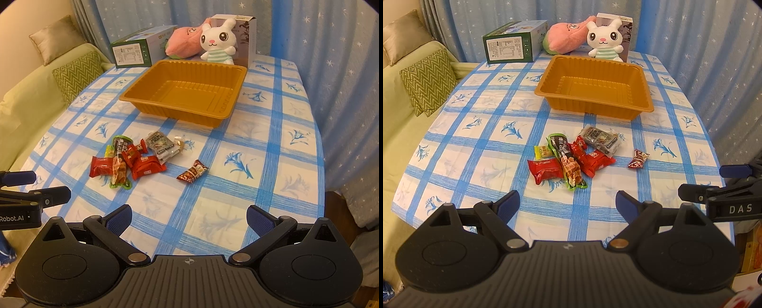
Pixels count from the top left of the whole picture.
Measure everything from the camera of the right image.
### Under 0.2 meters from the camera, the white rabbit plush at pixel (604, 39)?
Nope

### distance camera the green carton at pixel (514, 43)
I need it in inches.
21.5

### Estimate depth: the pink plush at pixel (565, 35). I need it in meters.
0.572

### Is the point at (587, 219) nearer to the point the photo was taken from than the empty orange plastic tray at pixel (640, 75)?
Yep

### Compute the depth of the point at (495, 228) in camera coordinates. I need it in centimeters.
6.8

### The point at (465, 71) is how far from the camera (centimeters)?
106.7

